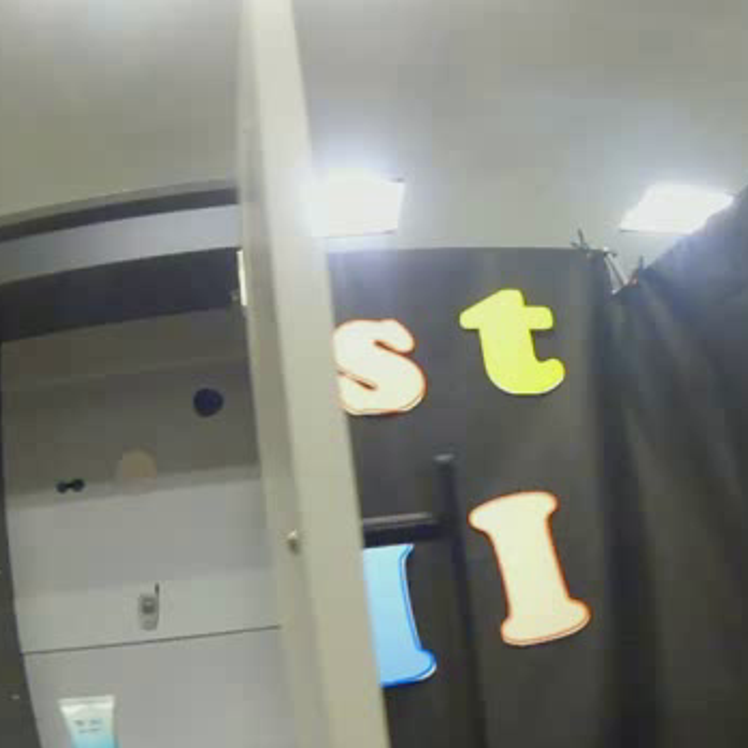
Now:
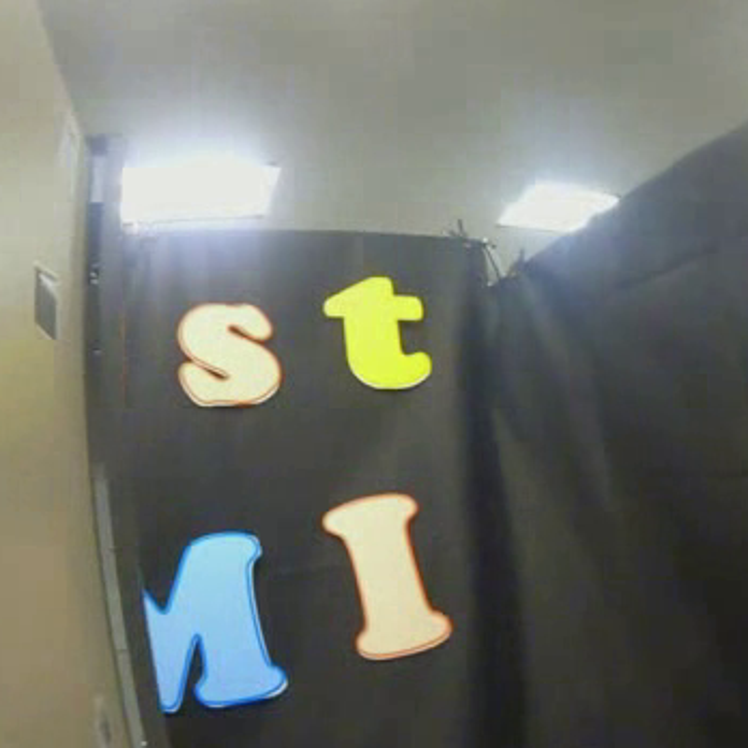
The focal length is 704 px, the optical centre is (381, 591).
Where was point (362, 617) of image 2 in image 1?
[506, 606]
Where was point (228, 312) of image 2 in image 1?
[373, 328]
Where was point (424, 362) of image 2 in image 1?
[557, 367]
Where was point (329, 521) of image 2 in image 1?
[476, 517]
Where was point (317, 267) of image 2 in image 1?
[452, 282]
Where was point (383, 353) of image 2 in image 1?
[519, 360]
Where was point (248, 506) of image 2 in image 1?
[401, 505]
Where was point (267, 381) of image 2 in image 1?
[413, 390]
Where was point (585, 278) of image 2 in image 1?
[700, 281]
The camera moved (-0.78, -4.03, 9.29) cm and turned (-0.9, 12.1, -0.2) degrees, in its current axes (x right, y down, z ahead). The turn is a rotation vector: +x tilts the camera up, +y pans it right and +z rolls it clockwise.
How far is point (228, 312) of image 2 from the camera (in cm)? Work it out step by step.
Match in image 1: (373, 328)
Lens distortion: too large to triangulate
Estimated depth ~ 121.5 cm
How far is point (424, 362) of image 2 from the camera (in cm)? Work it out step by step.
Match in image 1: (557, 367)
Lens distortion: too large to triangulate
Estimated depth ~ 131.6 cm
